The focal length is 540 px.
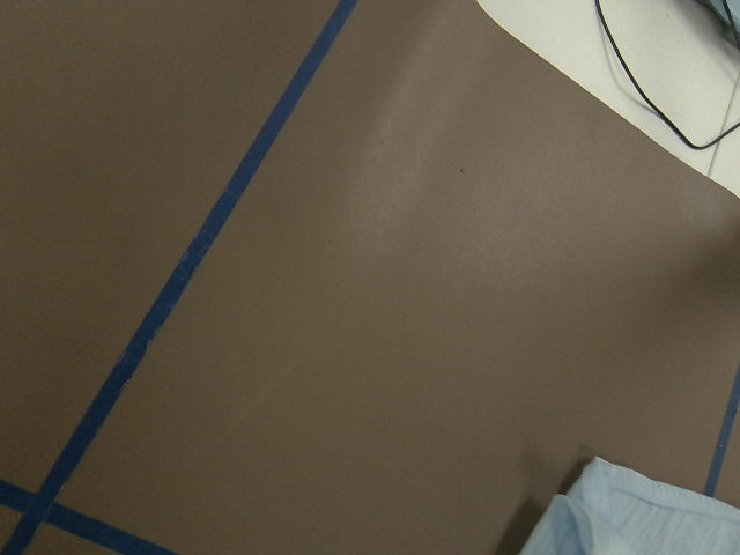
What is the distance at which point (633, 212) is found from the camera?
408mm

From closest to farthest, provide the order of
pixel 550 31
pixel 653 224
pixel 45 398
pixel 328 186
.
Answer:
pixel 45 398 < pixel 328 186 < pixel 653 224 < pixel 550 31

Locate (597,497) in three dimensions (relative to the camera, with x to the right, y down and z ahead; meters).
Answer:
(0.149, 0.143, 0.353)

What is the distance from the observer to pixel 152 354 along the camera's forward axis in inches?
11.29

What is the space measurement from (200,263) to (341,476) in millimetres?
146

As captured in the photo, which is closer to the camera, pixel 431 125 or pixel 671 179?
pixel 431 125

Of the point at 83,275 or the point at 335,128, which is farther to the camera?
the point at 335,128

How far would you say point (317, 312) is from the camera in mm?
318

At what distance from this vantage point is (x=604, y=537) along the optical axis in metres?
0.35

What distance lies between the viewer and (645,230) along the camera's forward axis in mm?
409

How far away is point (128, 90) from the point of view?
0.30m

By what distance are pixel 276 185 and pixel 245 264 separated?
0.170ft

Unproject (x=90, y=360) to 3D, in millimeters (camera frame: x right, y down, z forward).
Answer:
(-144, 41, 277)

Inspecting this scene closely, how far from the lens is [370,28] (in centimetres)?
35.8

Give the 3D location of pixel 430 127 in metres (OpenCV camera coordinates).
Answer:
(0.041, -0.103, 0.362)

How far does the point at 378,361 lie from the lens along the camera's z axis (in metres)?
0.33

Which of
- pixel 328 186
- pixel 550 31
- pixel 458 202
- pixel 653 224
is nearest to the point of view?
pixel 328 186

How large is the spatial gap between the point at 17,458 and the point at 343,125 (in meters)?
0.26

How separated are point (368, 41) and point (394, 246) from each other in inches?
5.48

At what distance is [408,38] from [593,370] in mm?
262

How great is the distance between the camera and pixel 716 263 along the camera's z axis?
1.399ft

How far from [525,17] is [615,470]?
0.43 m

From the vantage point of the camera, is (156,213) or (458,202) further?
(458,202)
